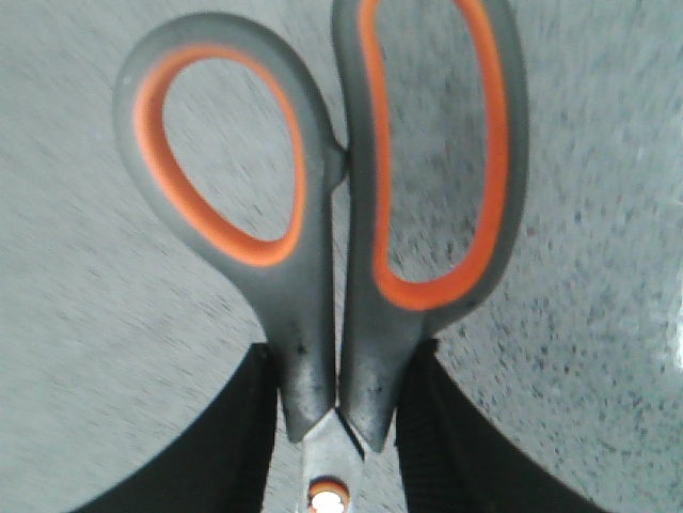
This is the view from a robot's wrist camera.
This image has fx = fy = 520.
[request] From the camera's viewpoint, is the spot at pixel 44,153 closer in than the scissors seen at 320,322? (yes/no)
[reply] No.
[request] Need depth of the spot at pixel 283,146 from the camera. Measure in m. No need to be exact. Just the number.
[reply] 0.25
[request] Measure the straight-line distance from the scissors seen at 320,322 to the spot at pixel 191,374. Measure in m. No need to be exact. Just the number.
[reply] 0.23
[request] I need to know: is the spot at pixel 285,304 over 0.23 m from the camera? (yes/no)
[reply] No.
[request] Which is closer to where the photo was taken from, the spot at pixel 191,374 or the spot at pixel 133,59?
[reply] spot at pixel 133,59
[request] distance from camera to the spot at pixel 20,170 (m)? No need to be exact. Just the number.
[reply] 0.33
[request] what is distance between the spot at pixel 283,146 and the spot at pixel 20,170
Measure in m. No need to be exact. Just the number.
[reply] 0.19
